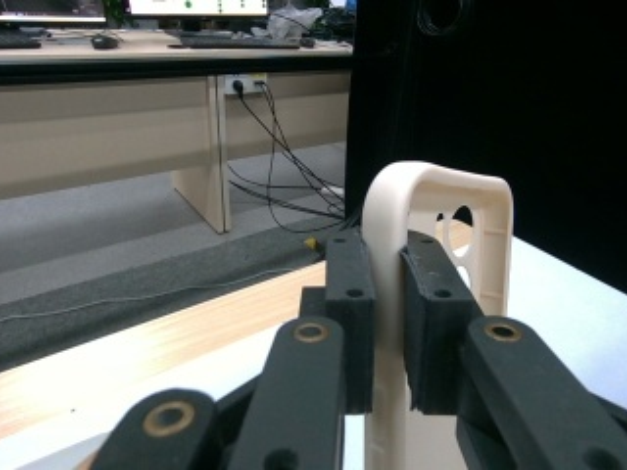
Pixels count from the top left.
Determine whether the spot at (494, 69) or the spot at (91, 300) is closer to the camera.
Answer:
The spot at (494, 69)
Determine whether the spot at (375, 138) or the spot at (191, 376) is closer to the camera.
Answer:
The spot at (191, 376)
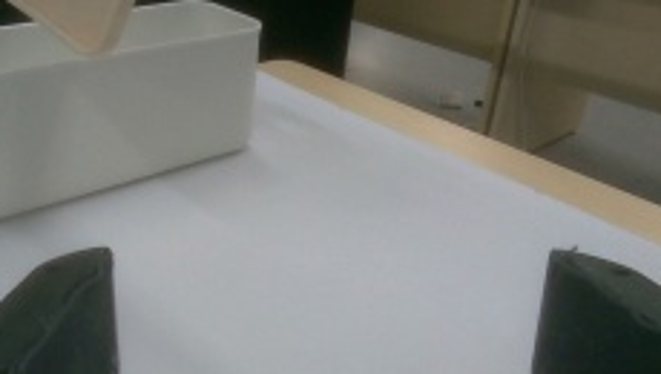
Determine whether the spot at (239, 309) or the spot at (245, 168) is closer to the camera.
Answer:
The spot at (239, 309)
Determine whether the spot at (421, 222) or the spot at (596, 148) is closer to the camera.
Answer:
The spot at (421, 222)
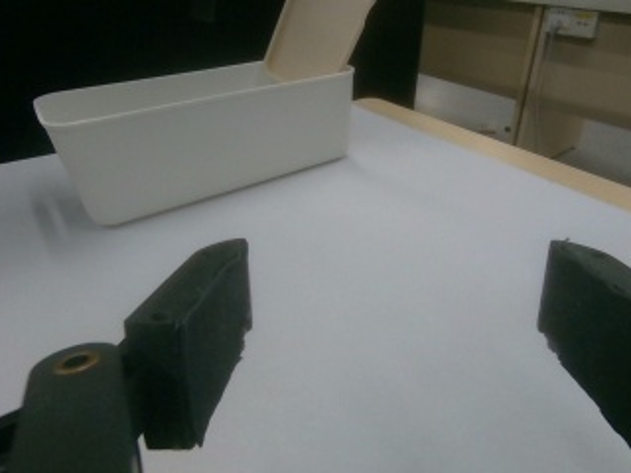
Determine whether the spot at (422, 318) or the spot at (174, 430) is closer to the camera.
Answer:
The spot at (174, 430)
Determine whether the spot at (448, 205) or the spot at (535, 363) is closer to the camera.
Answer:
The spot at (535, 363)
